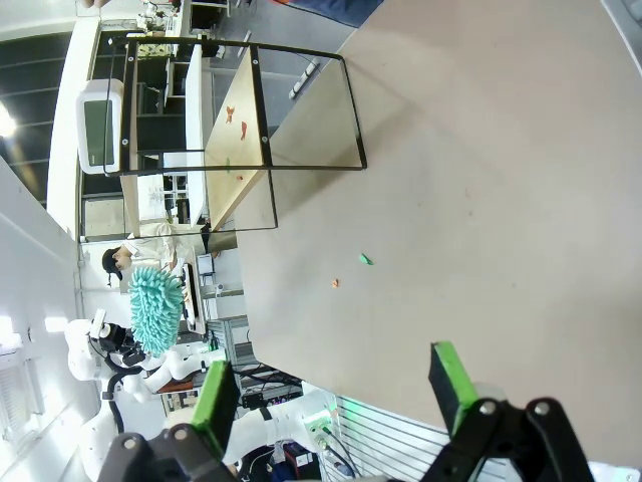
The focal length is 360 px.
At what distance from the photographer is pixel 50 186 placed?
4.238 meters

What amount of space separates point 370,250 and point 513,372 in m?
0.278

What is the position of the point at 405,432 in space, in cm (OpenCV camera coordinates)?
(18.6, 40.6, 70.9)

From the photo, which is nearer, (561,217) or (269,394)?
(561,217)

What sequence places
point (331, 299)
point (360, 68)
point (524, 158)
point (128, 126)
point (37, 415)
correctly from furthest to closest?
1. point (37, 415)
2. point (331, 299)
3. point (360, 68)
4. point (128, 126)
5. point (524, 158)

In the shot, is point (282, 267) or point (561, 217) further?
point (282, 267)

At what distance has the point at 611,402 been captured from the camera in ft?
0.715

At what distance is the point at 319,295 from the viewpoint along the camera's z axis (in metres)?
0.705

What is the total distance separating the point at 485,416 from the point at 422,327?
0.370m

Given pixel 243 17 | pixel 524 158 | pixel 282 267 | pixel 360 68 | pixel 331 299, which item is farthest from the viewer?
pixel 243 17

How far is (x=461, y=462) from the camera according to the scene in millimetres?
76

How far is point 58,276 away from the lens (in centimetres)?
392.1

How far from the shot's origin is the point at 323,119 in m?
0.625

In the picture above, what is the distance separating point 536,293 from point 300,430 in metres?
0.872

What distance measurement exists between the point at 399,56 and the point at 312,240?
1.276 feet

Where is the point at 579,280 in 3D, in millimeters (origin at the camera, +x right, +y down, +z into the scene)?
(223, 28, 255)

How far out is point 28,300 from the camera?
2.783m

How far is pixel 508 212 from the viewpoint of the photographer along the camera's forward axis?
0.320 m

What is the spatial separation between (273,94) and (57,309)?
382.8 centimetres

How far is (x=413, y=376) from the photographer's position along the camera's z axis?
46.6 centimetres

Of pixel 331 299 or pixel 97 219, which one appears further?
pixel 97 219

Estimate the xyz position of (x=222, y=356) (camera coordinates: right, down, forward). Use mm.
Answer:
(-686, 751, 2344)

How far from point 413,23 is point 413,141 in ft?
0.525
